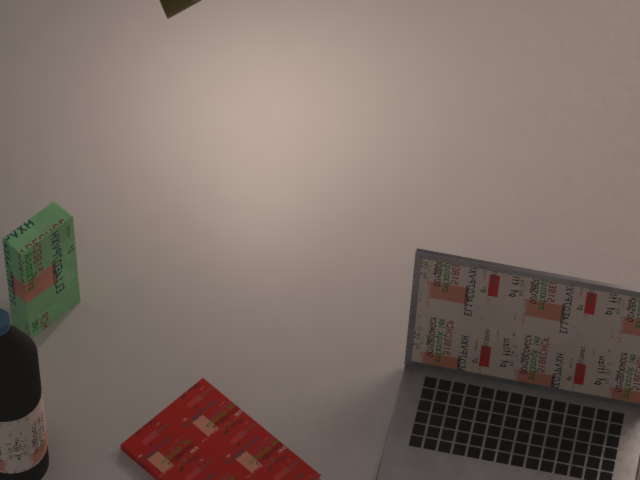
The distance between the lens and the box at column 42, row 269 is 3.86 m.
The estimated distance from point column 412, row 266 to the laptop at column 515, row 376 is 0.24 m.
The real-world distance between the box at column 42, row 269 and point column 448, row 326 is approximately 0.53 m.
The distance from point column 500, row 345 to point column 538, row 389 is 0.09 m.
